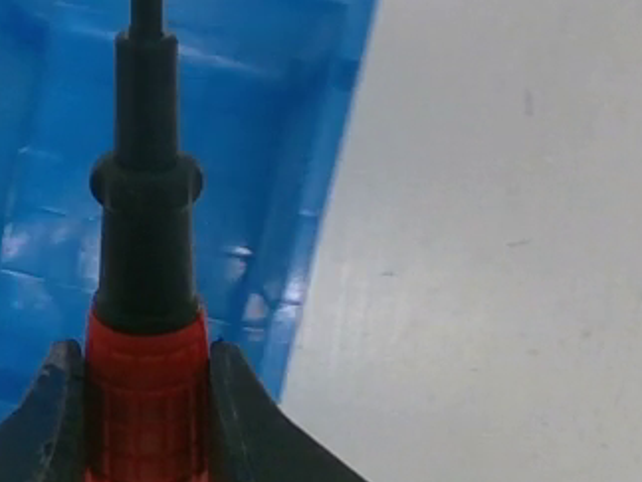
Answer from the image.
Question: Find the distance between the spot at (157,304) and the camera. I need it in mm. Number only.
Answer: 120

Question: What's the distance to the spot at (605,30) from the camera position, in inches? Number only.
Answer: 17.6

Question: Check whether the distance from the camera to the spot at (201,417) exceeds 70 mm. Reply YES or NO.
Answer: YES.

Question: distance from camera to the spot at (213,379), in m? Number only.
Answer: 0.120

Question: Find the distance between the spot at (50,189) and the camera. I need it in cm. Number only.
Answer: 41.2

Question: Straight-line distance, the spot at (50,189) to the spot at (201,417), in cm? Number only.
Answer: 31.7

